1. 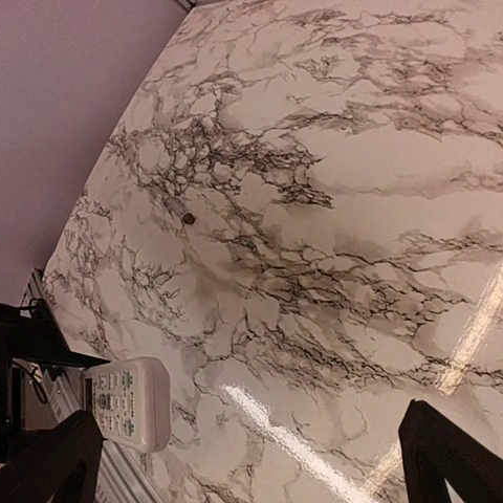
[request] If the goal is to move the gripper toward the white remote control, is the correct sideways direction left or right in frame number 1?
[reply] Left.
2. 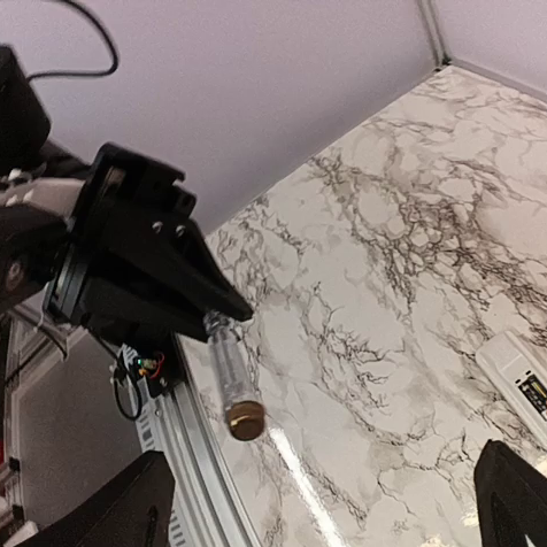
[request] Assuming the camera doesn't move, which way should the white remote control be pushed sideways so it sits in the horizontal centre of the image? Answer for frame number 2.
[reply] Left.
